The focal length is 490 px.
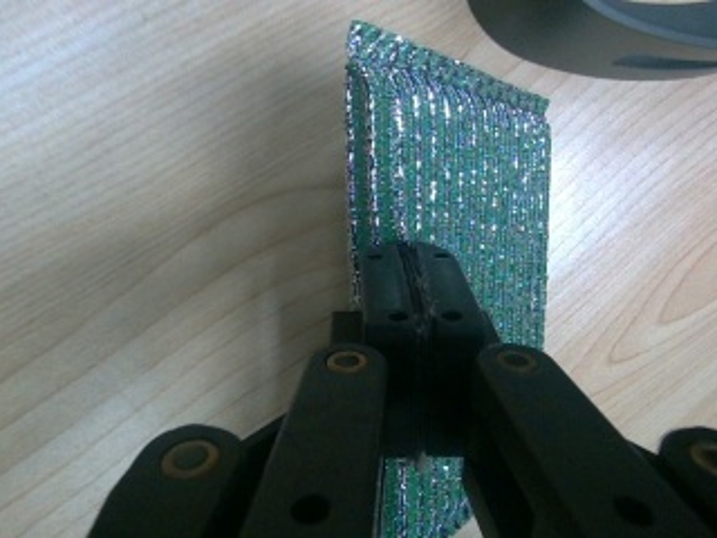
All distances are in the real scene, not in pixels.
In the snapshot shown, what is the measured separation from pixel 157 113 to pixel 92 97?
0.67 inches

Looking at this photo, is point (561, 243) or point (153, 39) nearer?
point (153, 39)

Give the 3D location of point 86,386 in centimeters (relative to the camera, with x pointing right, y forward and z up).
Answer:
(-8.1, 14.3, -3.5)

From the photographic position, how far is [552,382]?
2.69 inches

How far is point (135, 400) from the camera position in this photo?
147 millimetres

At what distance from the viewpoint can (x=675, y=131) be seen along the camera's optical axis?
188 millimetres

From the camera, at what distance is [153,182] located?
0.14m

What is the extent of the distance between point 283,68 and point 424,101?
48mm

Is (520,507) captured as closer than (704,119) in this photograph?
Yes

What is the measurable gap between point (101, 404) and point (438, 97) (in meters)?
0.13

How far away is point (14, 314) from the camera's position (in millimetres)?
135

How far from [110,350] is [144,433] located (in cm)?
2.8

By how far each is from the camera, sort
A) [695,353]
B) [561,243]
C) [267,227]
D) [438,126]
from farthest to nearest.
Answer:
1. [695,353]
2. [561,243]
3. [267,227]
4. [438,126]

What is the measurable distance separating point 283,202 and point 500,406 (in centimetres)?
10.4

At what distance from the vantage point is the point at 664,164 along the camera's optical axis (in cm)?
18.8

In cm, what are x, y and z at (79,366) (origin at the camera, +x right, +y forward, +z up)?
(-8.2, 14.2, -2.9)

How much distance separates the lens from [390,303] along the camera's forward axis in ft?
0.29

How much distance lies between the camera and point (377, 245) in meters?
0.12

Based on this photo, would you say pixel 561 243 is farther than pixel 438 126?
Yes

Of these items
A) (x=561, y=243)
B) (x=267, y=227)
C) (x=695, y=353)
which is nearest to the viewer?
(x=267, y=227)

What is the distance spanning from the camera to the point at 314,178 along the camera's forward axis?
6.01 inches

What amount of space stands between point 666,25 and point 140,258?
0.660ft

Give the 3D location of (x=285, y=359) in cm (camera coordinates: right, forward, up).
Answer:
(-2.4, 15.8, -2.9)
